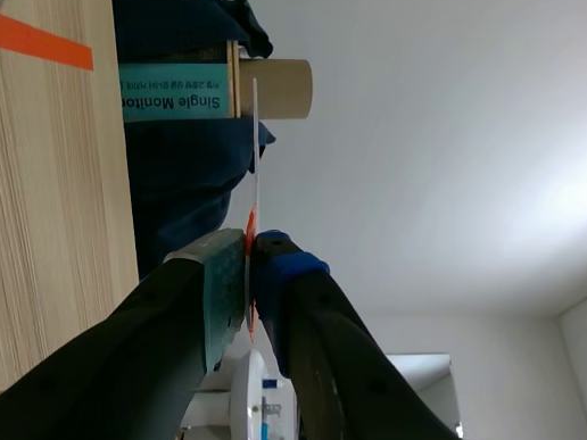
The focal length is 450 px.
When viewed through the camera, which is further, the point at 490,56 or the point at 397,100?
the point at 397,100

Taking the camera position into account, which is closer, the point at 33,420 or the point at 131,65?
the point at 33,420

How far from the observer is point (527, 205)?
1.595 m

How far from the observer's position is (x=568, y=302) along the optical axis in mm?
2372

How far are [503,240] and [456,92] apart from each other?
87.5 cm

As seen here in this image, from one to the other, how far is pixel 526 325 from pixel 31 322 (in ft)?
9.123

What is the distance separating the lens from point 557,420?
90.96 inches

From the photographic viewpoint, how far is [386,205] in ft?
5.296

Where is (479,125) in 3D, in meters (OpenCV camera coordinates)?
(0.527, -0.268, 1.266)

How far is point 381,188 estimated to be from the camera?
1.525 metres

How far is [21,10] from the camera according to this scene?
0.293m

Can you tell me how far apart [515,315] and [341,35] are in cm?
214.7

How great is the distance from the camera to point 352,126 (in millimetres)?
1284

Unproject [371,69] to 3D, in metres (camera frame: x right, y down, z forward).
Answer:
(0.193, -0.373, 1.115)

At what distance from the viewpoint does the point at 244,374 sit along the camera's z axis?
214.5 cm

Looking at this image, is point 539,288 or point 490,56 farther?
point 539,288

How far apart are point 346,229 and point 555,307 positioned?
4.850 ft

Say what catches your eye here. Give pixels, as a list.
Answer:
- paddle (254,147)
